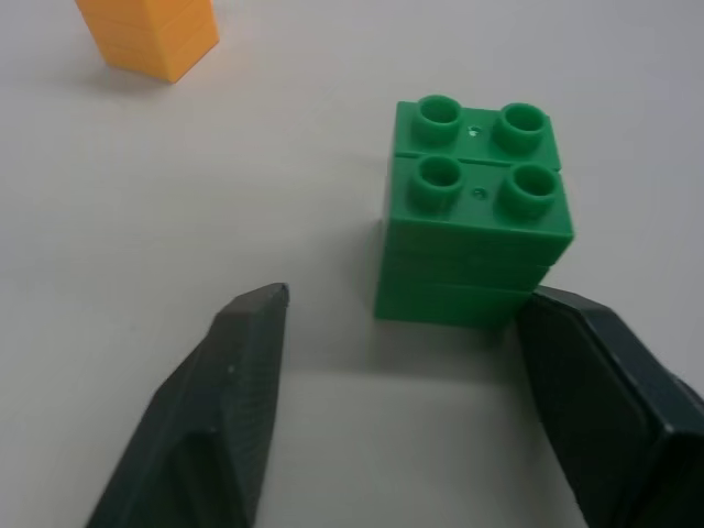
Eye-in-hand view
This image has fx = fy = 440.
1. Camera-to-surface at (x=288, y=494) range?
3.1 inches
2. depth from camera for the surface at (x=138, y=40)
5.3 inches
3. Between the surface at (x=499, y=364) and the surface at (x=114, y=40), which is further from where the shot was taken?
the surface at (x=114, y=40)
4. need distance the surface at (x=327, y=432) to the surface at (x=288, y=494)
0.5 inches
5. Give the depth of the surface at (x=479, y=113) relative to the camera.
3.5 inches
